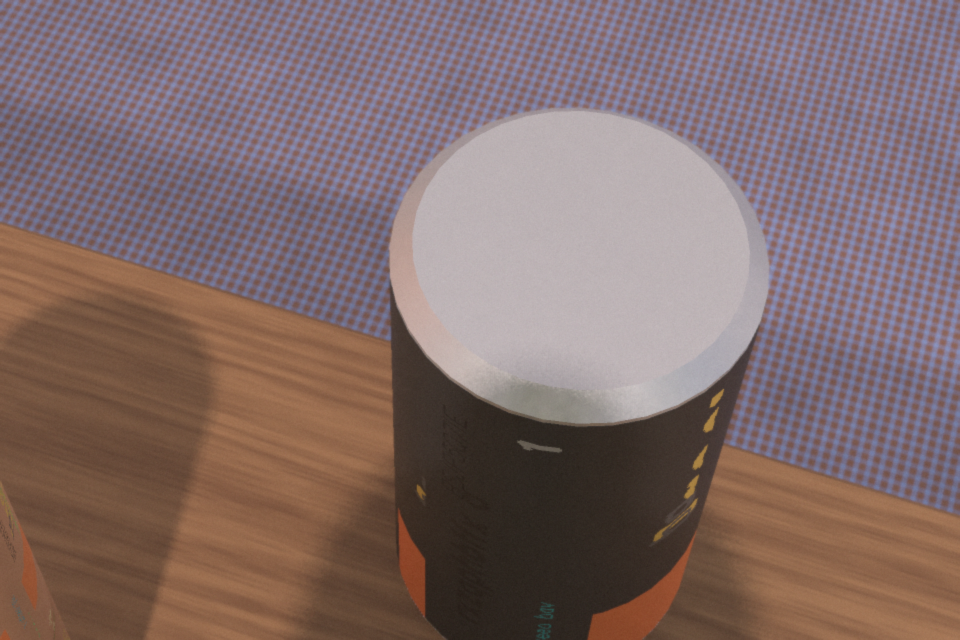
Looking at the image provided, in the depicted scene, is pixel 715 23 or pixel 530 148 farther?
pixel 715 23

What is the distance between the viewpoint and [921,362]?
1.444 m

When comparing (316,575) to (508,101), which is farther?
(508,101)

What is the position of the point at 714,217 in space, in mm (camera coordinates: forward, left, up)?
(308, -41, 18)

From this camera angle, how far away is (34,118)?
1.550 meters

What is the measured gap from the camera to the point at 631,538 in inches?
13.11

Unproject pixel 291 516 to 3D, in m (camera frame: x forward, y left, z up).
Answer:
(0.409, 0.044, -0.045)

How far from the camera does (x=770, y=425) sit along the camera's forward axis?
140.9 cm

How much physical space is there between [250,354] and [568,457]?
0.494ft

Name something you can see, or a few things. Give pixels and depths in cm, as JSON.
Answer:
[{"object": "can", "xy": [564, 370], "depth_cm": 29.0}]

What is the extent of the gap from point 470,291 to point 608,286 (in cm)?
2.3

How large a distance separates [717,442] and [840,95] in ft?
4.311

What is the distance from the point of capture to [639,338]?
29.4 cm

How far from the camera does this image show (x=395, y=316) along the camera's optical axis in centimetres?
30.6

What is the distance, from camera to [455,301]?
29.7cm

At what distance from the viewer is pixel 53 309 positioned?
0.437 metres

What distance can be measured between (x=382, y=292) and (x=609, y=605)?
3.655ft

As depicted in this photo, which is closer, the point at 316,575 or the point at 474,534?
the point at 474,534
